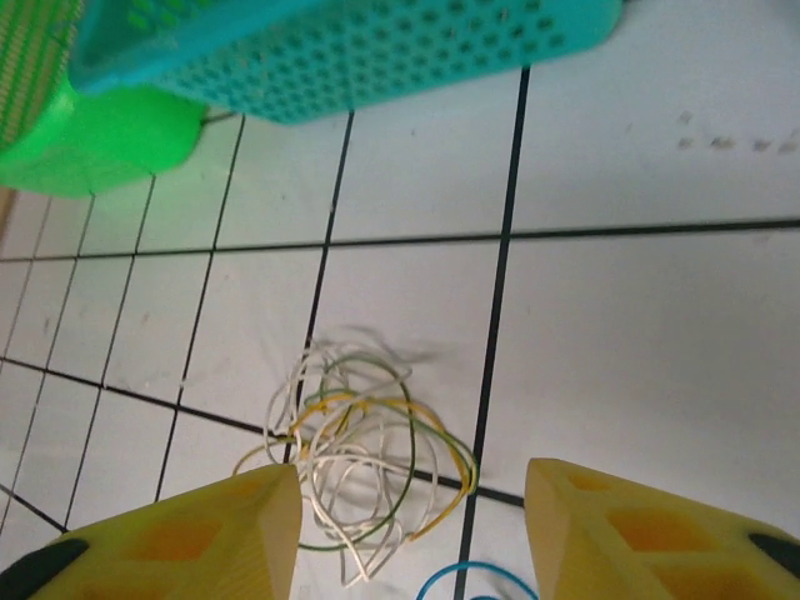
In the gripper's forward direction, the gap from the tips to the green basket at (70,144) measures 23.4 cm.
In the gripper's forward direction, the gap from the tips to the teal basket at (284,61) measures 16.1 cm.
The off-center distance of the teal basket at (284,61) from the gripper centerline is 5.1 cm to the left.
In the gripper's frame, the teal basket at (284,61)'s up/down displacement from the approach line is 7.2 cm up.
To center on the green basket at (70,144), the arm must translate left.
Viewed through the wrist-mounted camera, the green basket at (70,144) is displaced vertically from the gripper's boresight by 2.8 cm up.
